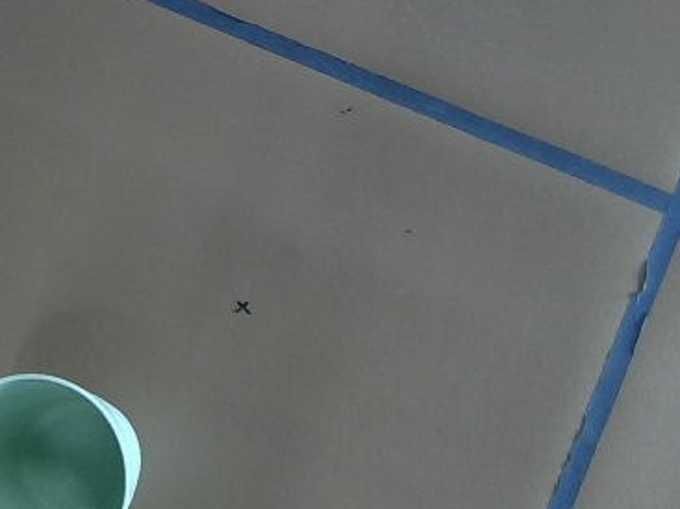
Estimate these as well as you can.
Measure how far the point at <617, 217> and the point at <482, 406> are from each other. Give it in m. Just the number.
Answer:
0.108
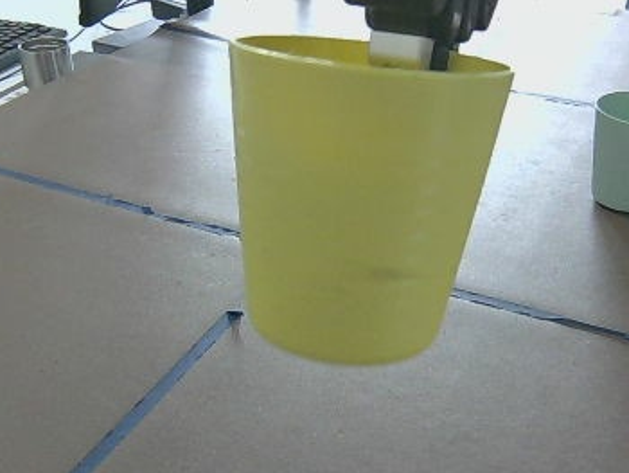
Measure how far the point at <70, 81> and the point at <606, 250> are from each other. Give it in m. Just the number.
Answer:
0.606
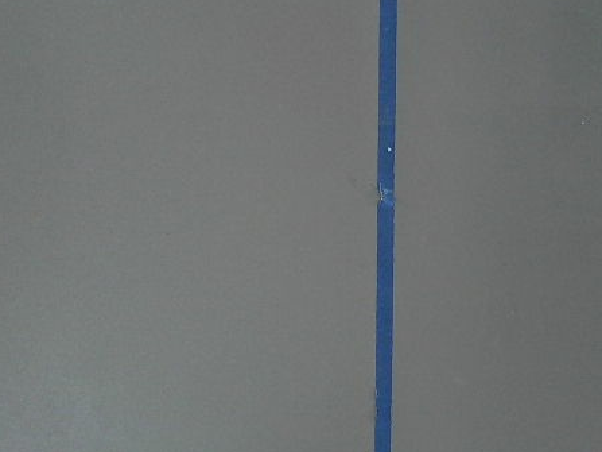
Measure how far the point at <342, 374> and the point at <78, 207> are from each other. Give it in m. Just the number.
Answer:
0.183
